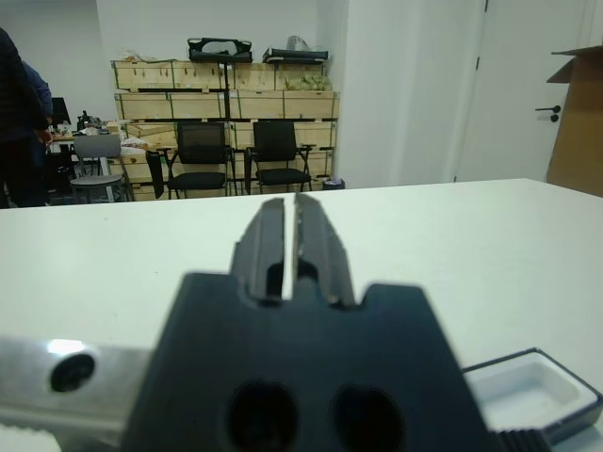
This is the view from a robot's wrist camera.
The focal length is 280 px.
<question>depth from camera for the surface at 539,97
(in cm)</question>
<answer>About 165.4 cm.</answer>
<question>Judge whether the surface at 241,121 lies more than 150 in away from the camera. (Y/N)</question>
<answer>N</answer>
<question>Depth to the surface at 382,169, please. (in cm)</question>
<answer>Depth: 264.6 cm.</answer>
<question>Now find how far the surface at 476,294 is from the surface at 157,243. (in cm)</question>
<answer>Roughly 39.7 cm.</answer>
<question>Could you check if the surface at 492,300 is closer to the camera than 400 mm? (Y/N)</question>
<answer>Y</answer>
